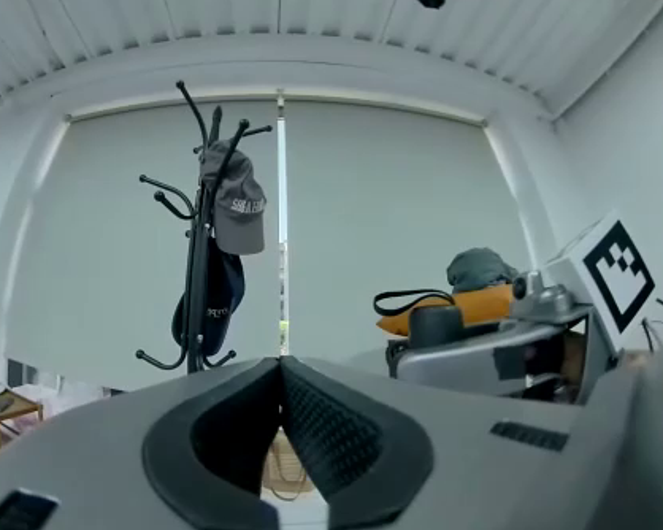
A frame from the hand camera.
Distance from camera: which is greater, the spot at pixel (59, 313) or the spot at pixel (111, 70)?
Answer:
spot at pixel (111, 70)
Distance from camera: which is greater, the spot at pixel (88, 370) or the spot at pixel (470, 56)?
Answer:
spot at pixel (470, 56)
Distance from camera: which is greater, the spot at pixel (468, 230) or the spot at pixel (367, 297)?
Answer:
spot at pixel (468, 230)
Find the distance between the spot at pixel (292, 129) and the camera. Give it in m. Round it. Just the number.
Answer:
1.4
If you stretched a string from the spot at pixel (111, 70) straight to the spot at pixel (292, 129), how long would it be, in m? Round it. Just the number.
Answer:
1.4
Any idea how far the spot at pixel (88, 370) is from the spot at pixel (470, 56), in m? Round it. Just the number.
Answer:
3.3
